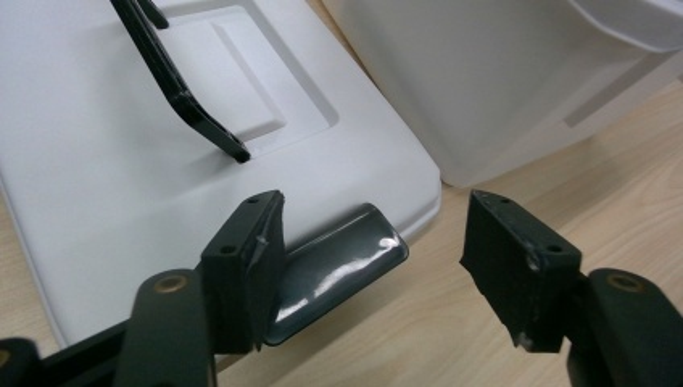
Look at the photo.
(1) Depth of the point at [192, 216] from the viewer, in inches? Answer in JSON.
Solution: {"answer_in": 5.6}
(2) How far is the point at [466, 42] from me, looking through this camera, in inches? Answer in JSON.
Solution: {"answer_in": 6.2}
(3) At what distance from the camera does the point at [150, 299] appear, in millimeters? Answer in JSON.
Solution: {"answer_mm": 64}
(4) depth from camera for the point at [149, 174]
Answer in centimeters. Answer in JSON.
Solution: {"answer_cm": 14.6}
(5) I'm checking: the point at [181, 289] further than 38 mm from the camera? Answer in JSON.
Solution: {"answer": true}
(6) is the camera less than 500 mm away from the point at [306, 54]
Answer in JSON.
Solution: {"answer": true}
